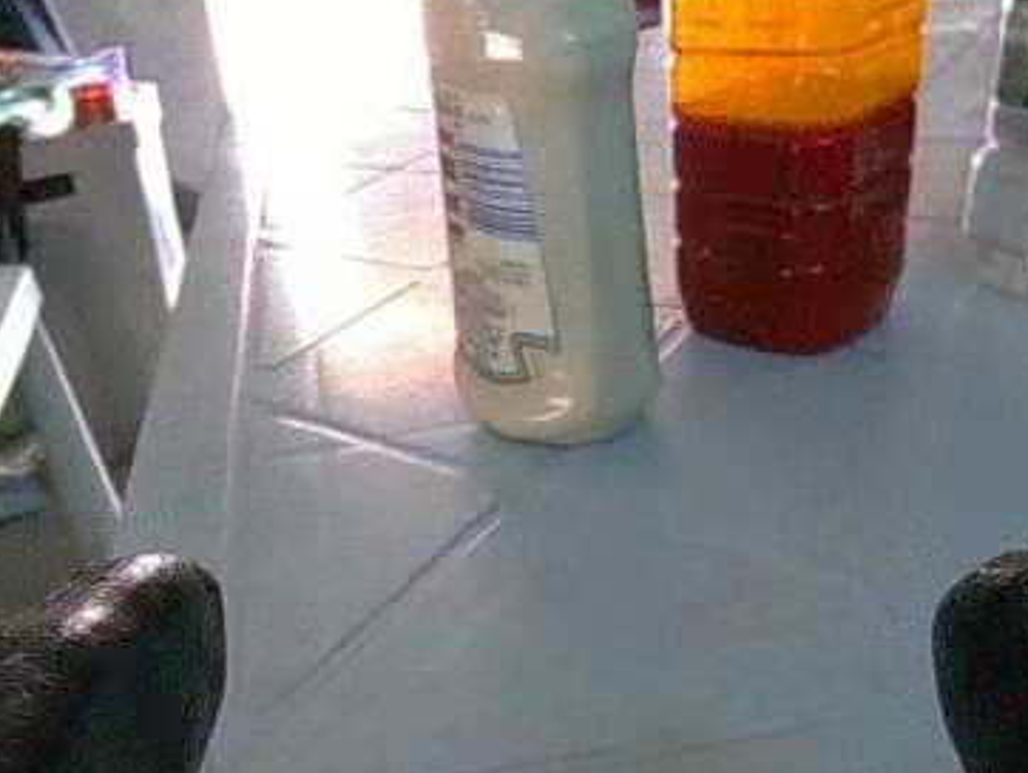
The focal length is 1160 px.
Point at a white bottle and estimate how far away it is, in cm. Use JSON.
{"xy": [540, 163], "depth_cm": 24.6}
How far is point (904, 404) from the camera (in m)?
0.292
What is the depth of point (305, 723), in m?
0.216
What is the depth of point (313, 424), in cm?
31.7
